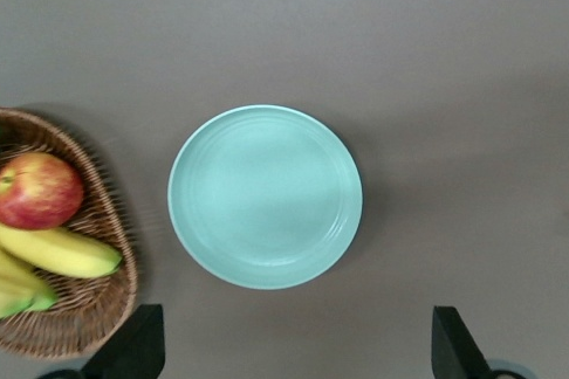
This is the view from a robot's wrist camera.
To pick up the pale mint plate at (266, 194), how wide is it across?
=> Approx. 0.198 m.
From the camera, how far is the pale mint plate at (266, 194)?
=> Approx. 0.483 m.
